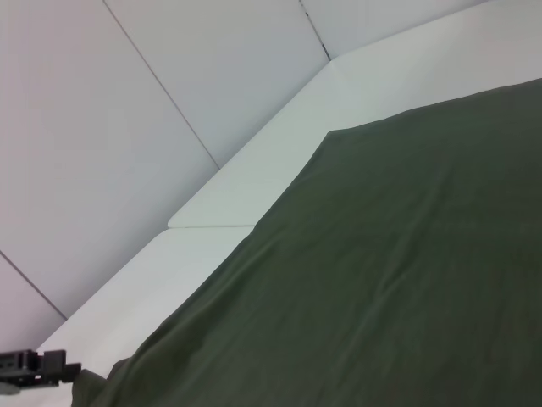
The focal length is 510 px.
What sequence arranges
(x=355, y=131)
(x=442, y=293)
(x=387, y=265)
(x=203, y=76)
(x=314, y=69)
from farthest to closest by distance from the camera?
(x=314, y=69) → (x=203, y=76) → (x=355, y=131) → (x=387, y=265) → (x=442, y=293)

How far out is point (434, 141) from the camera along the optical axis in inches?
23.91

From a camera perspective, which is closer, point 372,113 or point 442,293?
point 442,293

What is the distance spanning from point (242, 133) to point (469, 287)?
2.374 ft

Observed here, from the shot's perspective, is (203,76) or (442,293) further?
(203,76)

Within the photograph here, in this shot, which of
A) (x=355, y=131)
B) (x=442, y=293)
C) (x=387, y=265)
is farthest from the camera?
(x=355, y=131)

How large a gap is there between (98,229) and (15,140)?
190 mm

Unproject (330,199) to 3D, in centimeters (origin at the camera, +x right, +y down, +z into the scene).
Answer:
(6.7, -0.7, 62.7)

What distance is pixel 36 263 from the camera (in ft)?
2.677

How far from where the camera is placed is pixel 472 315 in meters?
0.367

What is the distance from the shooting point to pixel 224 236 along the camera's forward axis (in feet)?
2.347

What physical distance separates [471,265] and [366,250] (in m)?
0.114

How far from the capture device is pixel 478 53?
0.752m

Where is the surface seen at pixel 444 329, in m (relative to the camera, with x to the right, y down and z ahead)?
(0.121, 0.089, 0.370)

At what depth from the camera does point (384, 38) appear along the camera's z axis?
1.074 m

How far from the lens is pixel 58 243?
0.834 m

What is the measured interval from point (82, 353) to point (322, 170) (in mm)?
395

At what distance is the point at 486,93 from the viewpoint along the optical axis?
636 millimetres

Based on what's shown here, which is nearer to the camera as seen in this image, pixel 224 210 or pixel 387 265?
pixel 387 265

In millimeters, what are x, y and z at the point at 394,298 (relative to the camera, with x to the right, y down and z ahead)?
(98, 77, 425)

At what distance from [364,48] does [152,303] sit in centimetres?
71.7

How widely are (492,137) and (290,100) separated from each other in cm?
62.4

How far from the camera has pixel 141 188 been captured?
91.9 cm
